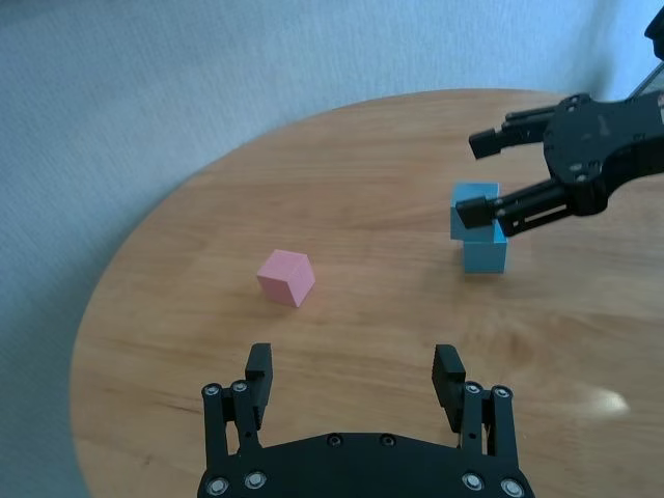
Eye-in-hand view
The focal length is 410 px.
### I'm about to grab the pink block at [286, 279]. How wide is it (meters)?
0.040

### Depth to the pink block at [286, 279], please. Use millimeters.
301

